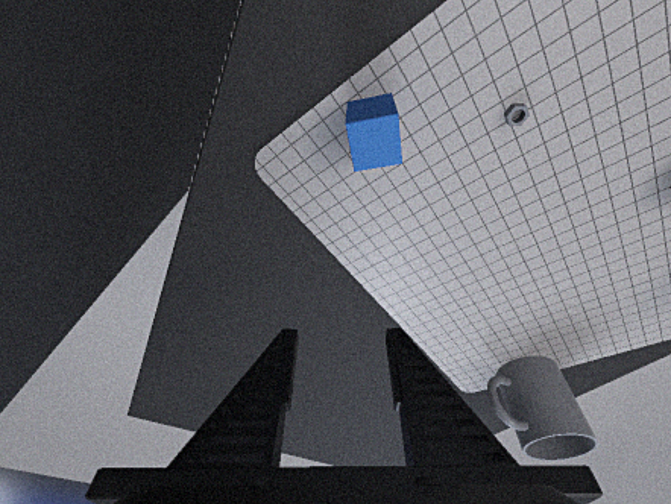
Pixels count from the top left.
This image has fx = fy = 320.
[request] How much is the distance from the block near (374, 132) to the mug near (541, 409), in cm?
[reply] 35.2
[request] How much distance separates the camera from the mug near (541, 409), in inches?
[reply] 13.6
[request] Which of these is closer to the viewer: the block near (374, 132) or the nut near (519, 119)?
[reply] block
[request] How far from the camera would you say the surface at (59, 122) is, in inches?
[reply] 13.6
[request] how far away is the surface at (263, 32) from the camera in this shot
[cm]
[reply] 19.9
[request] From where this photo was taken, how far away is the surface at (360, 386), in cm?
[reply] 45.9
